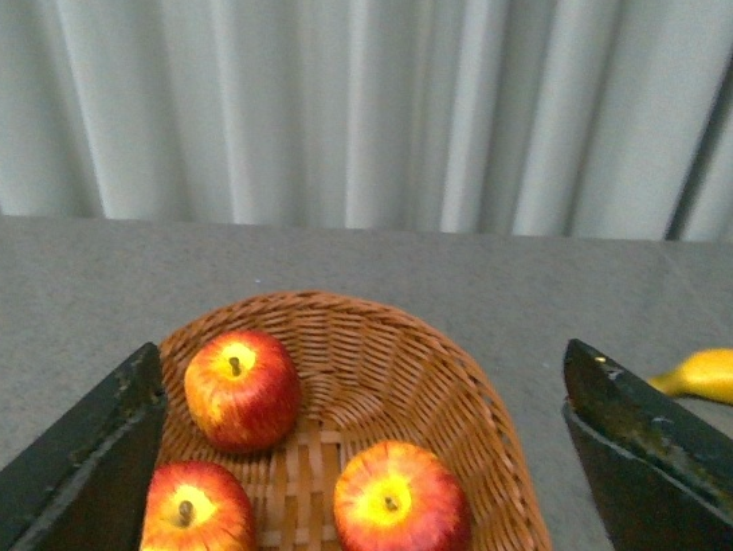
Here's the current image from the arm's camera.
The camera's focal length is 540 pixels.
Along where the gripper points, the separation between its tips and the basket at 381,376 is 0.202 m.
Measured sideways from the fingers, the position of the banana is 0.281 m right.
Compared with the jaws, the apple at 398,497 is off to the right.
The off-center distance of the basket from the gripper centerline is 0.048 m right.
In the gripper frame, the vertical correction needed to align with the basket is 0.208 m down.
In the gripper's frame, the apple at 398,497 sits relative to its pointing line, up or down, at 0.169 m down.
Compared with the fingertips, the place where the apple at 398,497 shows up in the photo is lower.
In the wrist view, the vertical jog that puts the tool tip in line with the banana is 0.209 m down.
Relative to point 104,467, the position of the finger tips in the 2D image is higher.
